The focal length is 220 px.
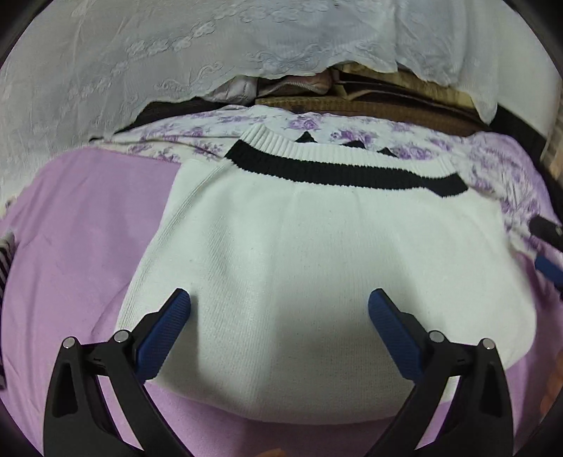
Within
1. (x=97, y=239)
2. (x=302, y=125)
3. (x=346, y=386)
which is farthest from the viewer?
(x=302, y=125)

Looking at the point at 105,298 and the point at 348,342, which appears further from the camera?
the point at 105,298

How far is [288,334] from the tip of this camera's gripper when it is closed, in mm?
31

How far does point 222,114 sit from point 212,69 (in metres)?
0.14

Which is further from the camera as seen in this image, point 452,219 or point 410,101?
point 410,101

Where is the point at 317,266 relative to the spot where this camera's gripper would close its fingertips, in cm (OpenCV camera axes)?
(2.6, -1.1, 0.8)

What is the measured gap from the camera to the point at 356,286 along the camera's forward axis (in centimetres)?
12.8

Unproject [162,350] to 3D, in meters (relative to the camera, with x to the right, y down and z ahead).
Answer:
(-0.049, 0.051, 0.072)

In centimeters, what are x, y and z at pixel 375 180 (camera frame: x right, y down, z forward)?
(9.3, -4.8, 18.9)

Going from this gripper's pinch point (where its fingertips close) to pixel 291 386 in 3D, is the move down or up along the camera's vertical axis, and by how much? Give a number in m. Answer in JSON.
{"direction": "down", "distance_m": 0.044}

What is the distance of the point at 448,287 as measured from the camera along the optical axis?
11.7 centimetres

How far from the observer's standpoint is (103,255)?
168 mm

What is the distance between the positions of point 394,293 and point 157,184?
0.883 feet

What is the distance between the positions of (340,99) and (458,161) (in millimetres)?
298

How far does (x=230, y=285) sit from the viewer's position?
129 mm

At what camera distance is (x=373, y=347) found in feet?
0.33

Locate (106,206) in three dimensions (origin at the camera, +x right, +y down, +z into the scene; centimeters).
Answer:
(-22.7, -3.3, 21.6)

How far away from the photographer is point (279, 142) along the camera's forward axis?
214 mm

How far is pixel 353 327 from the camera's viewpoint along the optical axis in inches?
4.31

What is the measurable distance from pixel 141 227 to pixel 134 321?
0.12 m

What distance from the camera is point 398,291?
0.395 feet

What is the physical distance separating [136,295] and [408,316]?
158mm

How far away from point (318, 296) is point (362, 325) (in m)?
0.03

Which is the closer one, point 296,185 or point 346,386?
point 346,386

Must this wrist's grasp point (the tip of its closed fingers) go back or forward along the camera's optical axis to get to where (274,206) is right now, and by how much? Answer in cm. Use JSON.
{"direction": "forward", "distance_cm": 4.7}

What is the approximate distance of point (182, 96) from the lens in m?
0.39

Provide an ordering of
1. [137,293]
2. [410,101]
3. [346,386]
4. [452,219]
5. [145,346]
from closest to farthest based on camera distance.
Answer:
[145,346]
[346,386]
[137,293]
[452,219]
[410,101]
